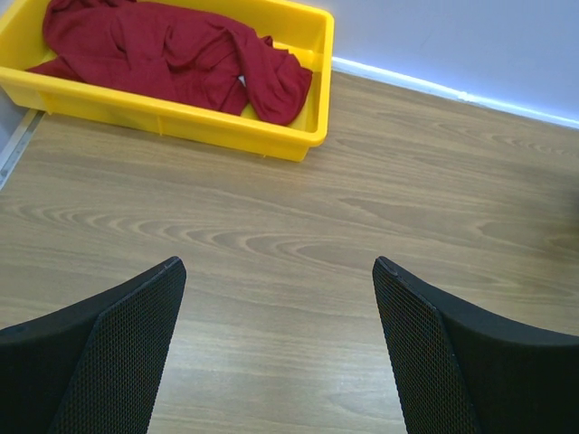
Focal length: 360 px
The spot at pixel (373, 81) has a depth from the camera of 55 centimetres.
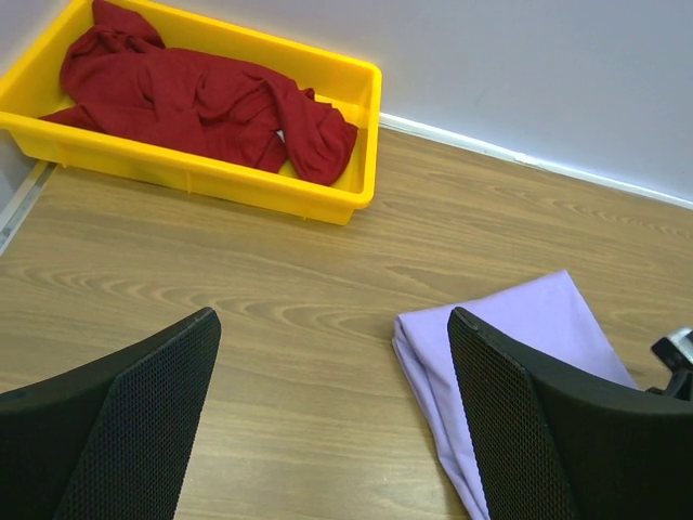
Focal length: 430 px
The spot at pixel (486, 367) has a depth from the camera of 11 centimetres.
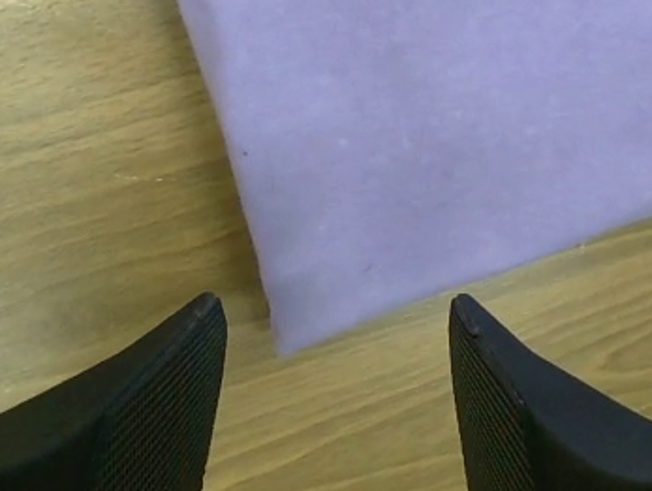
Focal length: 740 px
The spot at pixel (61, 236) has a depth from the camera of 19 centimetres.
